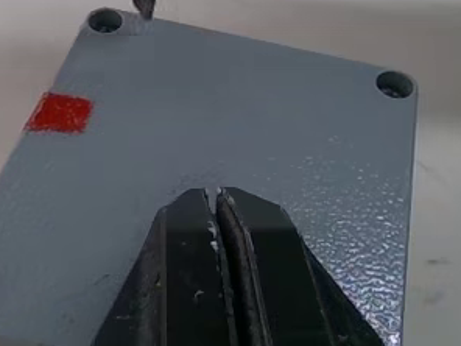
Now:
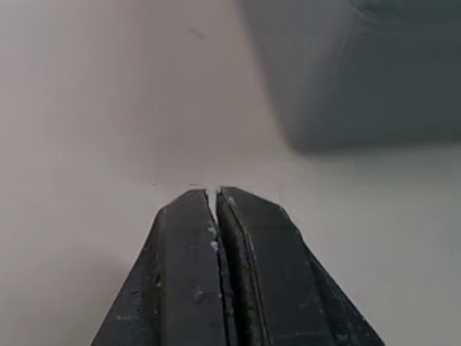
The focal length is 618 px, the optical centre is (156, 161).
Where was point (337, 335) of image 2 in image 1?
on the gripper
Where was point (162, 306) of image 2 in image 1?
on the gripper
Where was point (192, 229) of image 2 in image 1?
on the gripper
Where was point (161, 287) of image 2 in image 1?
on the gripper
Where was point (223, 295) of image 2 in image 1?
on the gripper
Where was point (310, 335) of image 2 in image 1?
on the gripper
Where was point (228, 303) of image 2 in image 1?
on the gripper
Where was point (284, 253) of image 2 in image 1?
on the gripper
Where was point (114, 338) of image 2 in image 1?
on the gripper
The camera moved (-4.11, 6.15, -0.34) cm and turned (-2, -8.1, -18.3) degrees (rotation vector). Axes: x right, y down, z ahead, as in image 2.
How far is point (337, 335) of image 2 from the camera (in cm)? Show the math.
Match in image 1: it moves with the camera, so can't triangulate
Depth ≈ 6.4 cm
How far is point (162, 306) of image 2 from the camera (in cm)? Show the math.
Match in image 1: it moves with the camera, so can't triangulate
Depth ≈ 6.6 cm
